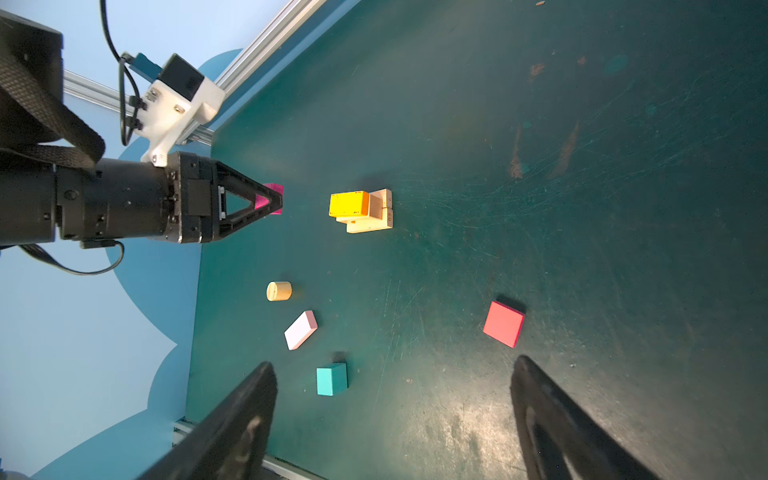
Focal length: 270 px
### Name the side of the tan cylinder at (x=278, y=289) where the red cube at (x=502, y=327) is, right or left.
right

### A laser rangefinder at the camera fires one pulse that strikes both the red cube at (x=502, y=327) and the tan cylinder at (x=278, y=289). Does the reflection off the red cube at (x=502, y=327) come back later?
no

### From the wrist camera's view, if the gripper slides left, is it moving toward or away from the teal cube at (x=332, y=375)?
toward

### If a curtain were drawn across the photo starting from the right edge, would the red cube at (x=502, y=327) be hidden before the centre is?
yes

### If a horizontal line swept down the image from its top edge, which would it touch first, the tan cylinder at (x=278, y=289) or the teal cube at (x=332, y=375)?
the tan cylinder

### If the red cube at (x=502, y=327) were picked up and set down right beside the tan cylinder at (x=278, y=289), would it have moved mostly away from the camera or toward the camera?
away from the camera

